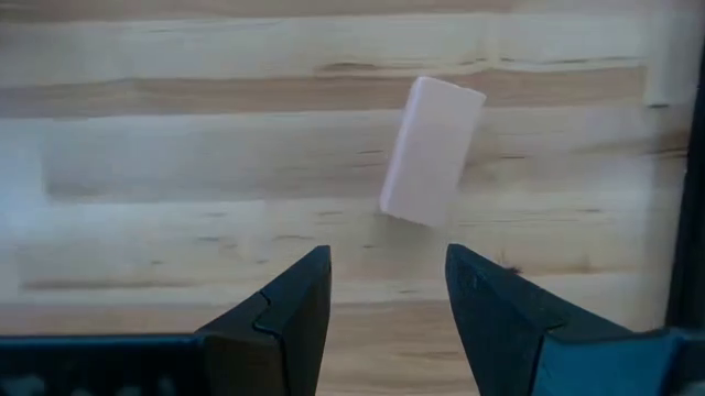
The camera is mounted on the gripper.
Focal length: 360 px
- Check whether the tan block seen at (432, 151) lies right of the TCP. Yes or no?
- Yes.
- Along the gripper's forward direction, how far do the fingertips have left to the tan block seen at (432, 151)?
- 55 mm.
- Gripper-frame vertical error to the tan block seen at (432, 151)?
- Up by 21 mm.
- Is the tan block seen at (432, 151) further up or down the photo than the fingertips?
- Up.
